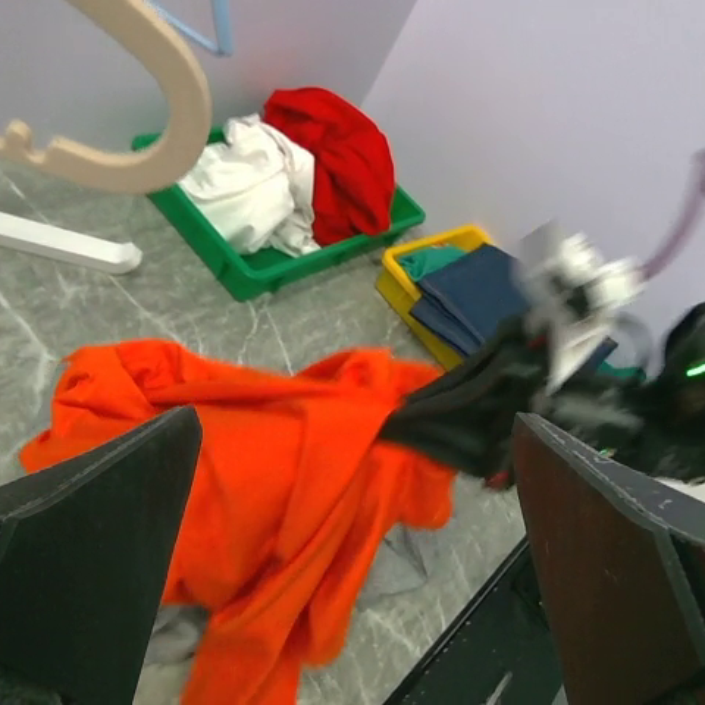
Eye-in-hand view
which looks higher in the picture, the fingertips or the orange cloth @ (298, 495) In the picture, the fingertips appear higher than the orange cloth @ (298, 495).
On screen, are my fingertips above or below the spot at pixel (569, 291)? In the 2D image, the fingertips are below the spot at pixel (569, 291).
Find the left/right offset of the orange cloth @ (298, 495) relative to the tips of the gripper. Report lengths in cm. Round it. 4 centimetres to the left, more or less.
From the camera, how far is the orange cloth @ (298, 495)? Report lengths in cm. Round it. Looks like 37 centimetres.
